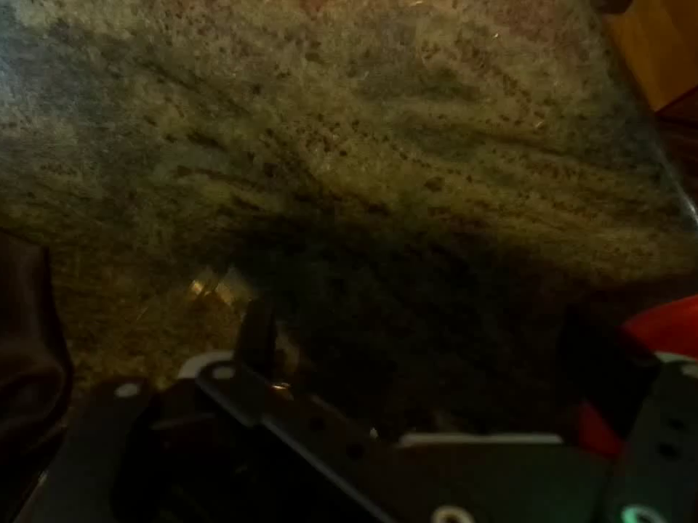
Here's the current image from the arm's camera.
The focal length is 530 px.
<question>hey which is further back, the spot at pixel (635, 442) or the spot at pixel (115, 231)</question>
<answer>spot at pixel (115, 231)</answer>
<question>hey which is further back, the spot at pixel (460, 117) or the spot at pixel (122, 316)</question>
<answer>spot at pixel (122, 316)</answer>
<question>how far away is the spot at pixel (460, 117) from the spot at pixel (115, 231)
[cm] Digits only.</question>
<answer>23.9</answer>
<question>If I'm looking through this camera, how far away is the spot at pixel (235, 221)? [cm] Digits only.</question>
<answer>35.5</answer>
